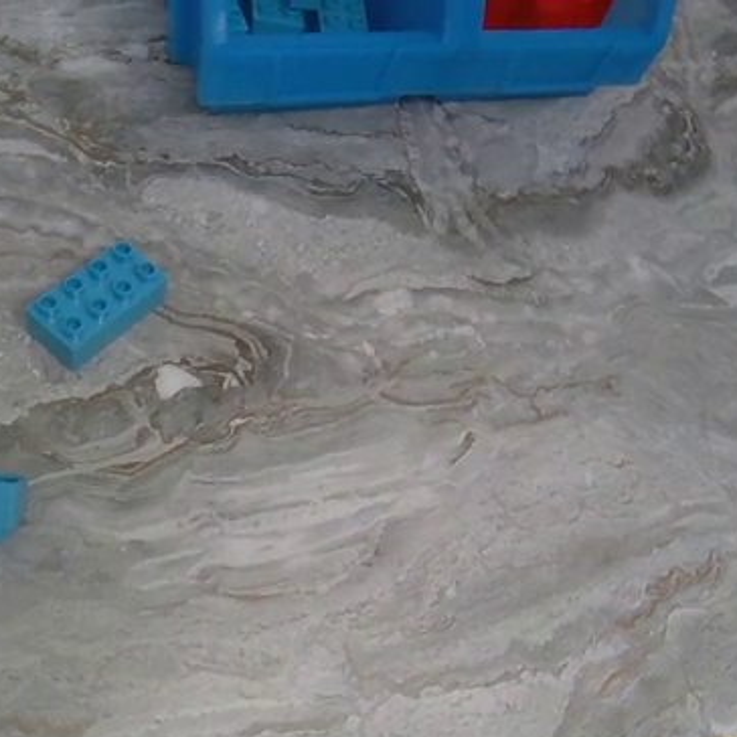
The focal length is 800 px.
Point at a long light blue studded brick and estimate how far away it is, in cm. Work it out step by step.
Location: (118, 288)
Opposite edges: (44, 345), (151, 261)
Span in pixels = √((151 - 44)² + (345 - 261)²) = 136 px
Physical span ≈ 6.6 cm
Depth = focal length · physical span / span in pixels = 800 · 6.6 / 136 = 38.8 cm
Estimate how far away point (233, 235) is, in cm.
43.1
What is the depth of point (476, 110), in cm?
51.8
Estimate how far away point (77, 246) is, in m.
0.406
